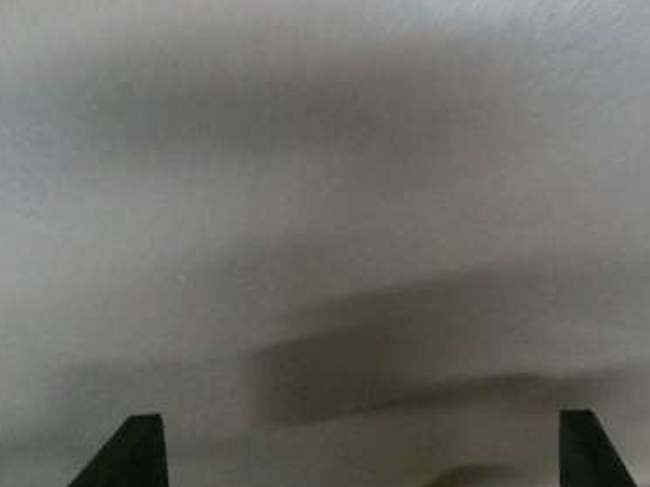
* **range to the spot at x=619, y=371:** 15.9 centimetres.
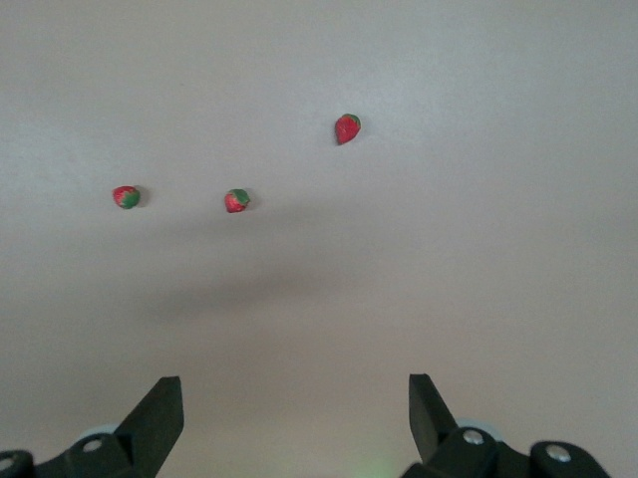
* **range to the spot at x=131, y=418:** 11.8 centimetres.
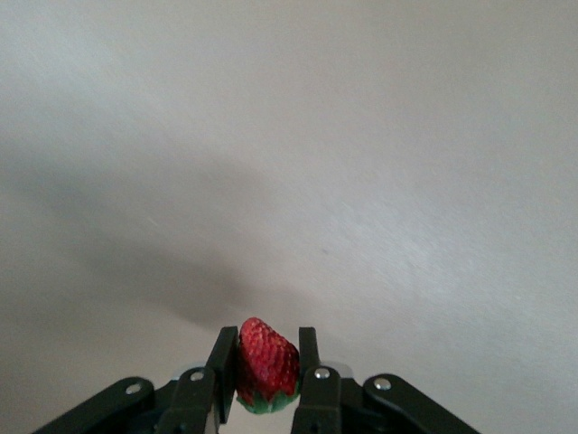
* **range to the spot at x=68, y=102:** 20.1 centimetres.
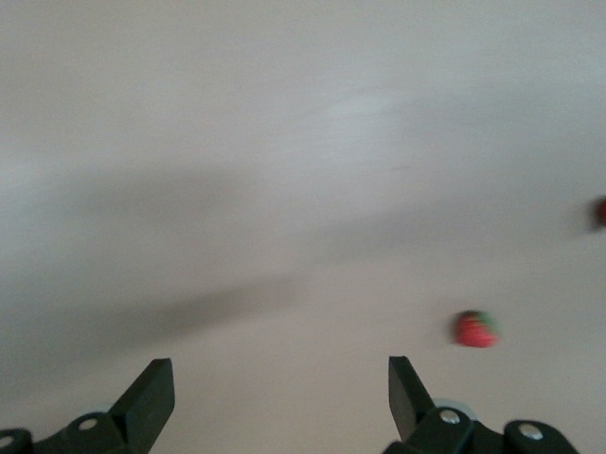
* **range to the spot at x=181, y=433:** 31.1 centimetres.
